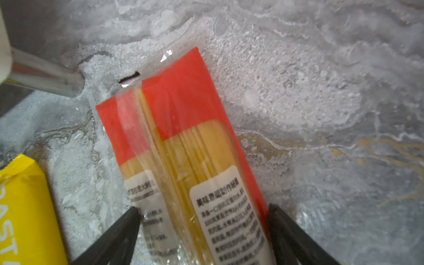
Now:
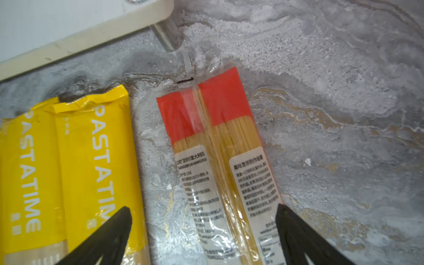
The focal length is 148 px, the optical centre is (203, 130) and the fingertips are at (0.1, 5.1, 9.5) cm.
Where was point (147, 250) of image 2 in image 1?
out of view
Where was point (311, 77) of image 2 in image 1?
[236, 91]
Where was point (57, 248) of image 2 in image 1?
out of view
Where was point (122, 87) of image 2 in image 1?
[24, 155]
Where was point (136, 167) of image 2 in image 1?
[61, 244]
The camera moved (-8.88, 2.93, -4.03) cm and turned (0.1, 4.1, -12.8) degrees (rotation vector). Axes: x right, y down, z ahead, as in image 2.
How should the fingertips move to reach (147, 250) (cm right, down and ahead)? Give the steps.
In image 1: out of view, so can't triangulate
Depth by eye ≈ 15.8 cm
Right of the camera ≈ -6.0 cm
Down from the camera ≈ 11.9 cm
From the fingertips = (right, down, depth) − fingertips = (-6.0, 11.9, 15.8) − (0.1, 5.1, 9.5) = (-6.1, 6.8, 6.3) cm
If I closed now, would that point be between the fingertips? no
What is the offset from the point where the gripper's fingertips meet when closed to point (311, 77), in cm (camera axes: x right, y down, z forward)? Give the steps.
In image 1: (236, 91)
Lens distortion: small
Corrected for the turn = (236, 91) rotated by (-0.1, -4.1, 12.8) degrees = (233, 99)
Disparity in x = 233 − 311 = -78 px
Pixels from centre = 233 − 203 = 30 px
Depth = (focal length × move right − pixels from centre × move ahead) ÷ disparity = (148 × (-8.88) − 30 × (-4.03)) ÷ (-78) = (-1314.24 − (-120.9)) ÷ (-78) = -1193.34 ÷ (-78) = 15.3 cm
Right of the camera ≈ 11.2 cm
Down from the camera ≈ -5.2 cm
From the fingertips = (right, down, depth) − fingertips = (11.2, -5.2, 15.3) − (0.1, 5.1, 9.5) = (11.1, -10.3, 5.8) cm
If I closed now, would that point be between the fingertips? no
